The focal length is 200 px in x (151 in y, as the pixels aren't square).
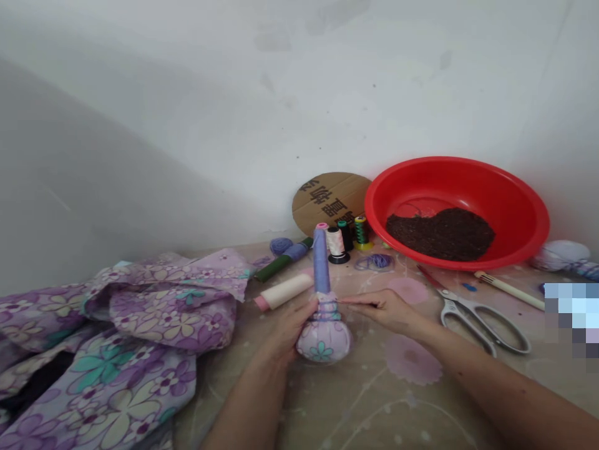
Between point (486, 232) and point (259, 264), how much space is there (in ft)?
2.082

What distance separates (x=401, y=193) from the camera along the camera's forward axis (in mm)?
503

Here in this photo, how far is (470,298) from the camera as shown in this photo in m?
0.323

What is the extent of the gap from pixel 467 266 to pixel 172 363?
53.6 cm

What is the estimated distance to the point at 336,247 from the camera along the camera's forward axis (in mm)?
501

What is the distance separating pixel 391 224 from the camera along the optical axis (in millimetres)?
538

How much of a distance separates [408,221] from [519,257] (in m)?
0.256

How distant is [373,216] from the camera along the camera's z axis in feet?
1.436

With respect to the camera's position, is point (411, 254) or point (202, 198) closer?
point (411, 254)

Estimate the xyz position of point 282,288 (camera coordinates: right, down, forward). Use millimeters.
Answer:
(-34, 174, 418)

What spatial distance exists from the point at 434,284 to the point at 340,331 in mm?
250

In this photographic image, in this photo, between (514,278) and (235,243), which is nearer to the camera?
(514,278)

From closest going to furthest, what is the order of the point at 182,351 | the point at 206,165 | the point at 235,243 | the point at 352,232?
the point at 182,351 → the point at 352,232 → the point at 206,165 → the point at 235,243

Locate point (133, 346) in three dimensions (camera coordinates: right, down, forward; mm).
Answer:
(-236, 233, 327)

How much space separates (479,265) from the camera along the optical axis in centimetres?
34.2

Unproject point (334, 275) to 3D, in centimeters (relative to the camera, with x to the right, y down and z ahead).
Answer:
(8.7, 16.7, 48.1)

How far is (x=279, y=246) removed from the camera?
0.590 meters

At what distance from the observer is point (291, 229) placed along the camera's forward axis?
0.696m

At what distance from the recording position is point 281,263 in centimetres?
52.4

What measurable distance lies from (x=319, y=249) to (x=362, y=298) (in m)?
0.136

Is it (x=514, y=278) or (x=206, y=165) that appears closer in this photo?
(x=514, y=278)

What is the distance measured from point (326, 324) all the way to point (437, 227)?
0.445m

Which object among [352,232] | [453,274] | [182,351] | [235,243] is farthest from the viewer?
[235,243]
